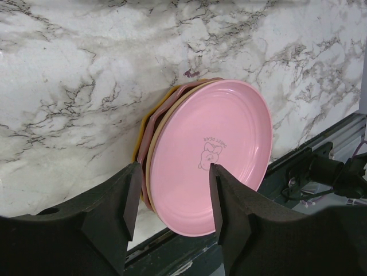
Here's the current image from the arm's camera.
Work out how far the point at column 198, row 65 is from the point at column 109, row 123. [cm] No need to be exact. Return JSON. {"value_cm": 14}
Could you estimate how far the point at column 162, row 204 is from the camera in cm? No need to be exact. Return JSON. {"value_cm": 25}
How far is it from the point at column 246, row 96 over to the pink plate at pixel column 192, row 146 in cm? No need to be exact. Return JSON. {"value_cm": 9}
